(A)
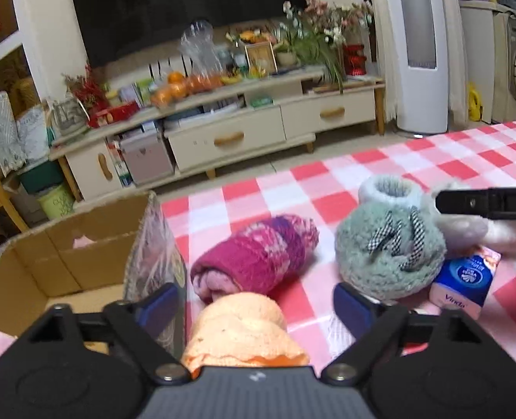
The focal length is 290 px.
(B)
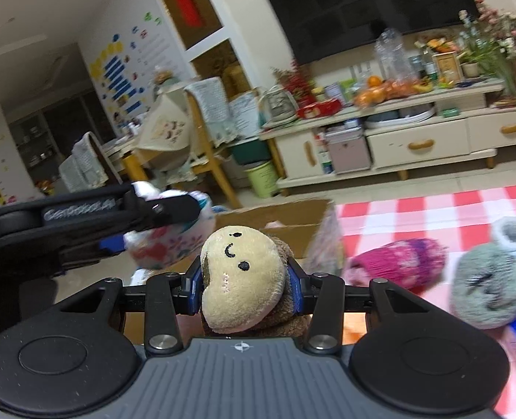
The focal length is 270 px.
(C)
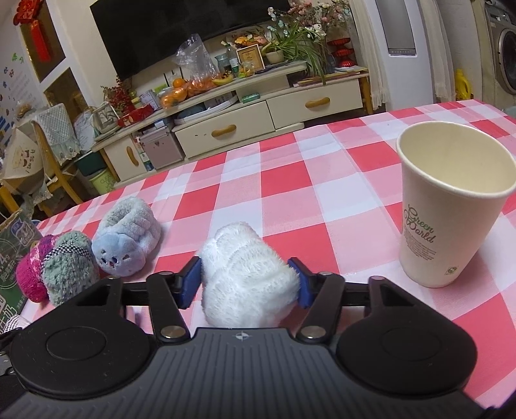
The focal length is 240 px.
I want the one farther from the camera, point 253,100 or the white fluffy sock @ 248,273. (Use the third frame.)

point 253,100

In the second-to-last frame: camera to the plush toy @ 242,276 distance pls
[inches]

3.9

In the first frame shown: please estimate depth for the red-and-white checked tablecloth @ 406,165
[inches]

15.3

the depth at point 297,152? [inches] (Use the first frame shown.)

56.9

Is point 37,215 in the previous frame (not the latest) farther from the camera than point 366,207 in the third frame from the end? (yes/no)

no

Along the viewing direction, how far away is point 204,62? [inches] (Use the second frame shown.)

67.7

